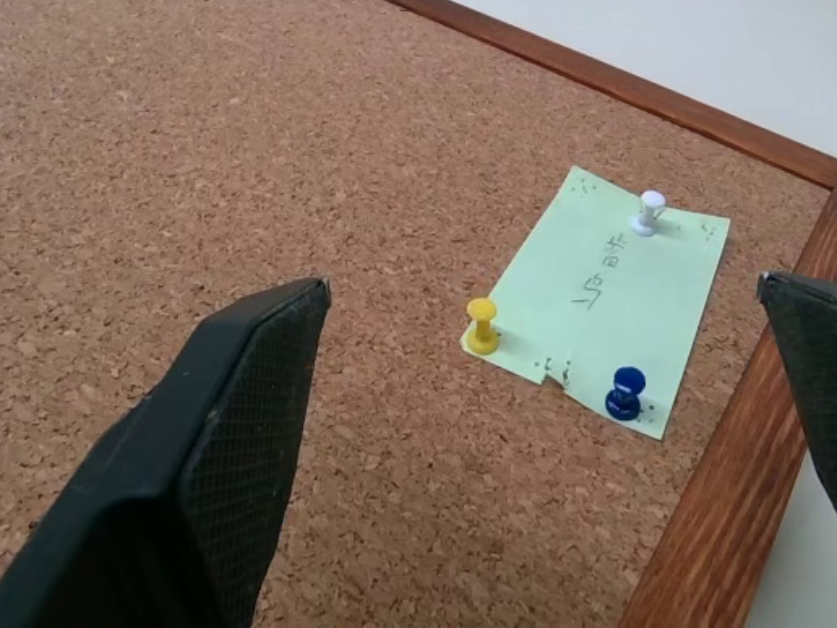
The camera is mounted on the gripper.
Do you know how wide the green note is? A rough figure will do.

roughly 5 centimetres

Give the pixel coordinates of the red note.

I don't see a red note.

